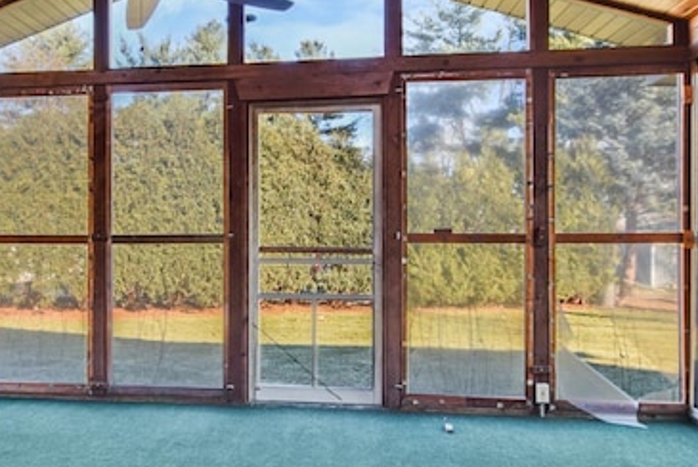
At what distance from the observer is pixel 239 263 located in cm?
454

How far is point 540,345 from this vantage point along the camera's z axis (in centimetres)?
458

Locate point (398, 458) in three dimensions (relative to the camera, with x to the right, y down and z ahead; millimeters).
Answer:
(259, 1279, 3542)

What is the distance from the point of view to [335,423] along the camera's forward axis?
4143mm

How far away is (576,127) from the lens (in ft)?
15.2

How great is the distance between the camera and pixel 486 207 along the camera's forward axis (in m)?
4.61

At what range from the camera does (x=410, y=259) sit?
4593 mm

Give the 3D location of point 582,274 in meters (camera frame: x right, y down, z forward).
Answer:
(1.61, 0.29, 4.62)

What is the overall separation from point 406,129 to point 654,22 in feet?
6.05

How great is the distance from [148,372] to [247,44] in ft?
8.74

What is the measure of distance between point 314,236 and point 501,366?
1.64 m

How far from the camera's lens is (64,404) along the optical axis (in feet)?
14.1

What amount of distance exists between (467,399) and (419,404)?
1.12 ft

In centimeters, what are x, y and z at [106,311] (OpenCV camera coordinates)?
(-191, 61, 451)

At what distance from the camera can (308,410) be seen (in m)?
4.43

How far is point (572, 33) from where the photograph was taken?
4.62 m

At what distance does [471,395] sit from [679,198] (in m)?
1.98

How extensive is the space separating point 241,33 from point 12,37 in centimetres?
189
